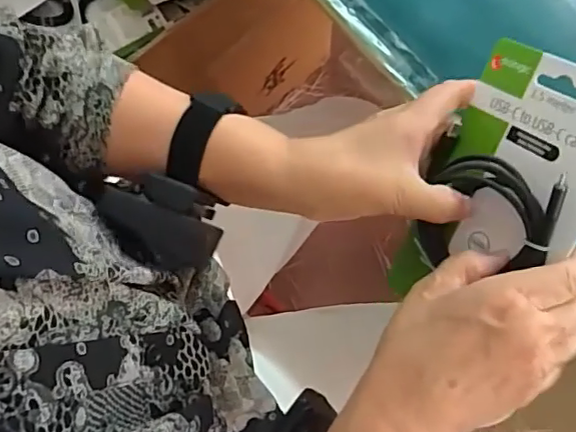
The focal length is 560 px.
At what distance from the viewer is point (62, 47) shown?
1.073 feet

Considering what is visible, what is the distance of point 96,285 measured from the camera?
0.28m

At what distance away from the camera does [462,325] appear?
0.28 meters

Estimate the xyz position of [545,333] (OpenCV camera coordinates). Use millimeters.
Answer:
(130, 59, 277)

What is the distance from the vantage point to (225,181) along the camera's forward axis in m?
0.33

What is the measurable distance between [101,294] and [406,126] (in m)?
0.19

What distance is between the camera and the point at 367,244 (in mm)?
1058

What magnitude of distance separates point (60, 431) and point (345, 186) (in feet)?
0.59

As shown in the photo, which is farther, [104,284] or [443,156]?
[443,156]

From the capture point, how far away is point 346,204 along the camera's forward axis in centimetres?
31.9

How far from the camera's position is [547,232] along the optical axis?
0.992 feet

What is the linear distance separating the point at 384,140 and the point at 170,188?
0.13 m

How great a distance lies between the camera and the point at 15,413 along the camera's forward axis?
8.66 inches

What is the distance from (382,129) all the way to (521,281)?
110mm

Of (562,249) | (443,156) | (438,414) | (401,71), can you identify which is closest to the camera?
(438,414)

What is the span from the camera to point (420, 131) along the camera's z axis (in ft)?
1.05

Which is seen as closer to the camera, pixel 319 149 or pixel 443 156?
pixel 319 149

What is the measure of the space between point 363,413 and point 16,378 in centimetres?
15.8

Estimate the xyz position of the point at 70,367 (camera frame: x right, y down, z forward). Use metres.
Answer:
(-0.091, 0.064, 0.243)

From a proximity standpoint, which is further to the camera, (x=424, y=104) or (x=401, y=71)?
(x=401, y=71)

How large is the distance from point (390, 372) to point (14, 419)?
167mm

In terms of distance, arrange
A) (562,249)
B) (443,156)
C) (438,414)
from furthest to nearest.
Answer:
(443,156) → (562,249) → (438,414)

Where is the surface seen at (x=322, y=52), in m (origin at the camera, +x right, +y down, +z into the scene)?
(0.072, -0.339, 1.144)
